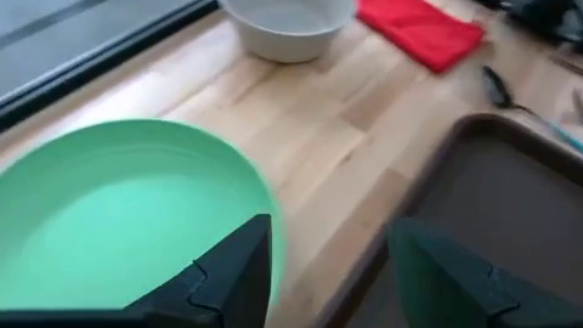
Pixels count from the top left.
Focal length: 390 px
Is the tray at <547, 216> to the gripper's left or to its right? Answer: Right
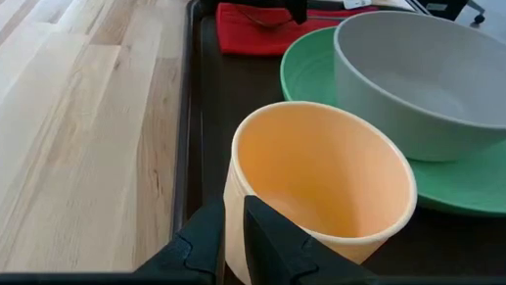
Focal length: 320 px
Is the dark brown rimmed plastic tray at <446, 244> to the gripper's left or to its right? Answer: Right
